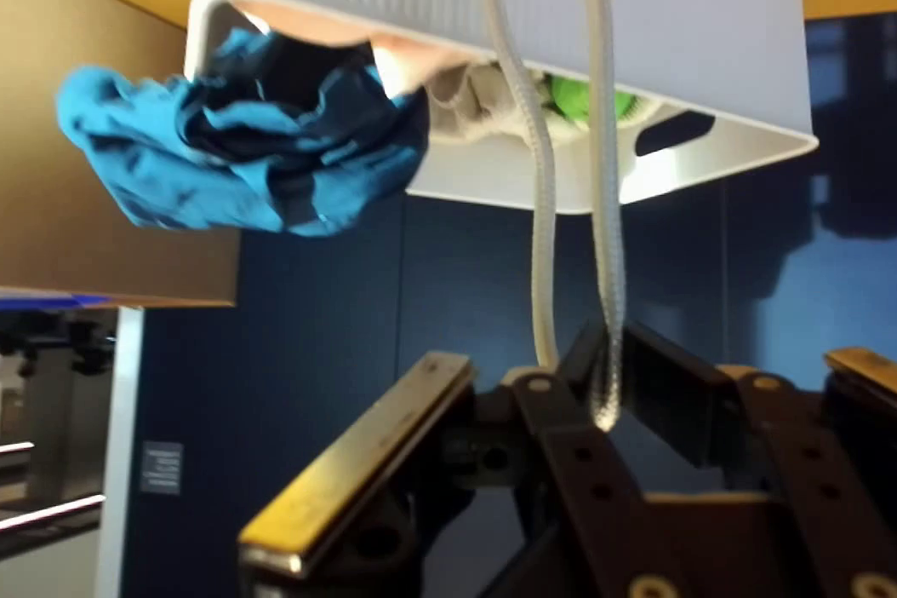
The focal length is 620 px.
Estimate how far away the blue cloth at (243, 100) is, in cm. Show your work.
Actual span: about 11.0 cm
Opposite edges: (237, 226), (247, 32)
Span in pixels = sqrt((247 - 237)^2 + (226 - 32)^2) = 194 px
Depth = focal length * actual span / span in pixels = 620 * 11.0 / 194 = 35.2 cm
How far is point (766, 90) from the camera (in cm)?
38.6
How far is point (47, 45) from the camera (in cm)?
50.0
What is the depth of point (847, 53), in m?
0.968
